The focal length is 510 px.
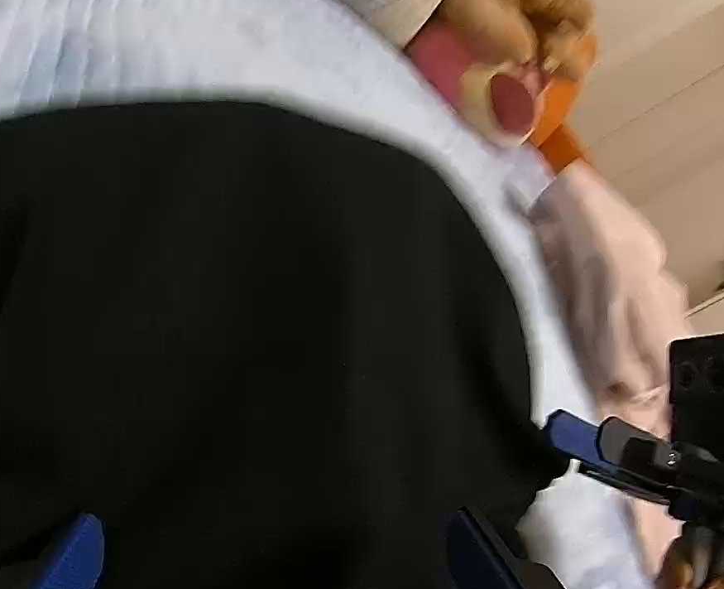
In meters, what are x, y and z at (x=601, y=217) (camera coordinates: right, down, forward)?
(0.328, -0.114, 0.641)

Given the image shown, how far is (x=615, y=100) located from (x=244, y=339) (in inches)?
89.82

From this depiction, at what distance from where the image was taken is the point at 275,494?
5.54 inches

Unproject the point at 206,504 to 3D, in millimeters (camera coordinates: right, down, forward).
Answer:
(-43, 59, 131)

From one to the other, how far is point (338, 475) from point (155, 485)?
0.184 feet

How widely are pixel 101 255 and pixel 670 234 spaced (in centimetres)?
280.8

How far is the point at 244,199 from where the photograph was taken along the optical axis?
0.608ft

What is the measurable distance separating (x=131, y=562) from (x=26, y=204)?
0.122 m

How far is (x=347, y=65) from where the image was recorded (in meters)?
0.545

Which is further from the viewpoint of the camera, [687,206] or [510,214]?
[687,206]

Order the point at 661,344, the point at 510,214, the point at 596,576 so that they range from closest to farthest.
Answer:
the point at 596,576 → the point at 661,344 → the point at 510,214

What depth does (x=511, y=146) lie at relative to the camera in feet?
3.085

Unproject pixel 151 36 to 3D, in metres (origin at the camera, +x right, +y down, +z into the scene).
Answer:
(-0.133, -0.185, 0.301)

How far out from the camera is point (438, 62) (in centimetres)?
78.4

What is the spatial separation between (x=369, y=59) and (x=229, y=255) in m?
0.544

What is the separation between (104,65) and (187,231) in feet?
0.559

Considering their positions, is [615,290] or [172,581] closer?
[172,581]

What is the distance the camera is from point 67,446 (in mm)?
116

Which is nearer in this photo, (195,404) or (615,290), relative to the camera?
(195,404)

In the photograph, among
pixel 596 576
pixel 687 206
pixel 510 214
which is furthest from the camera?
pixel 687 206

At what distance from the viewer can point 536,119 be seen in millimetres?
904

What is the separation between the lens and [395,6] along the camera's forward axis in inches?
25.97

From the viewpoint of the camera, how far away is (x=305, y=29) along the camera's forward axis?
51.5 cm
